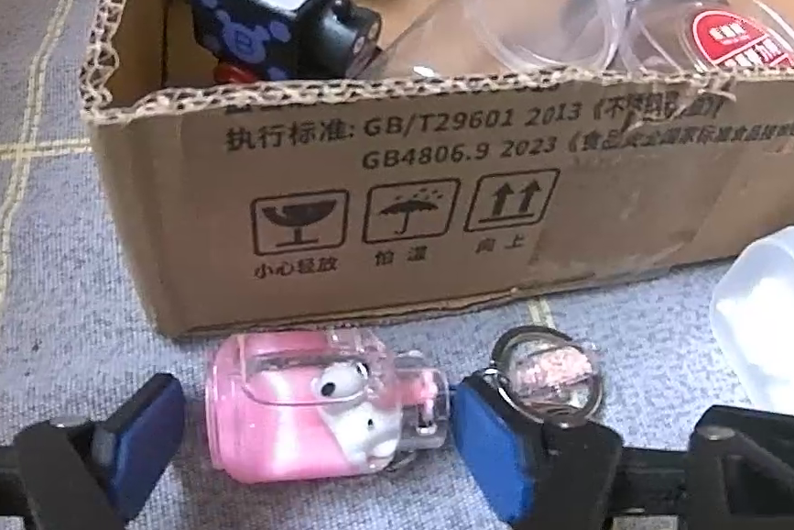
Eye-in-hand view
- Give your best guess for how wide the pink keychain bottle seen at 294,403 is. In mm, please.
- 30 mm or so.
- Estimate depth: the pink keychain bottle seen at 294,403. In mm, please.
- Looks like 131 mm.
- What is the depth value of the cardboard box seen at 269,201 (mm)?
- It's roughly 137 mm from the lens.
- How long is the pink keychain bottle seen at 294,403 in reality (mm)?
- My estimate is 49 mm.
